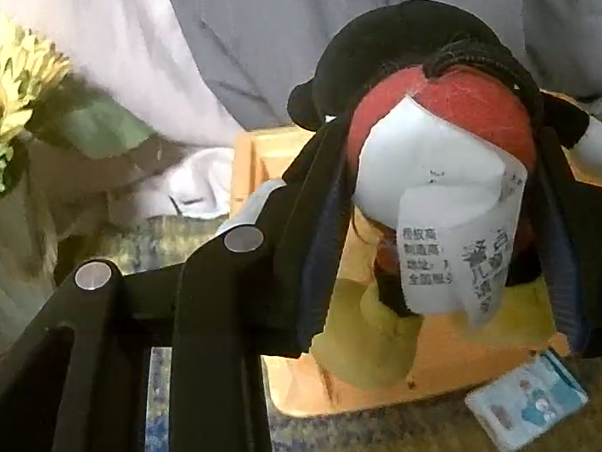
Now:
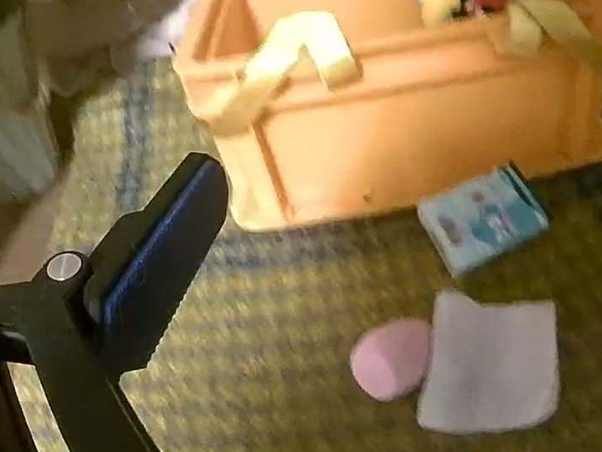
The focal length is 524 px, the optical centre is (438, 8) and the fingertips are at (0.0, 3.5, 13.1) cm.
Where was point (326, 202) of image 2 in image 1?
[370, 387]
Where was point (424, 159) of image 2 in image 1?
[467, 347]
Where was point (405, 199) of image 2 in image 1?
[448, 383]
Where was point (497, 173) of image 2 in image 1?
[539, 360]
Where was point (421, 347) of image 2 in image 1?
out of view
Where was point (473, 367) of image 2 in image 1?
out of view
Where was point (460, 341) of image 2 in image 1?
out of view
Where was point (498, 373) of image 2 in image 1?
out of view
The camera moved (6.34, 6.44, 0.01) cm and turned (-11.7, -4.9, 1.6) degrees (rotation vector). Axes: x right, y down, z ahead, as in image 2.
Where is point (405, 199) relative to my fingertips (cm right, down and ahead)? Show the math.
Match in image 1: (448, 383)
Lens distortion: large, but it has little effect on this depth
Without the rotation = (448, 383) rotated by (11.7, 4.9, -1.6) degrees = (498, 241)
Disparity in x = 498 - 405 = 93 px
Pixels from centre = 498 - 438 = 60 px
Depth = (focal length · move right - pixels from centre · move ahead) / disparity = (524 · 6.34 - 60 · 0.01) / 93 = (3322.16 - 0.6) / 93 = 3321.56 / 93 = 35.7 cm
Right of the camera ≈ -2.4 cm
Down from the camera ≈ 13.6 cm
Offset = (right, down, depth) - fingertips = (-2.4, 13.6, 35.7) - (0.0, 3.5, 13.1) = (-2.4, 10.1, 22.6) cm
Between the fingers? no
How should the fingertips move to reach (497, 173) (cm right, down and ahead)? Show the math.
Match in image 1: (539, 360)
Lens distortion: too large to triangulate
Depth ≈ 32.9 cm
Right of the camera ≈ 3.8 cm
Down from the camera ≈ 10.8 cm
Offset = (right, down, depth) - fingertips = (3.8, 10.8, 32.9) - (0.0, 3.5, 13.1) = (3.8, 7.3, 19.8) cm
Between the fingers? no
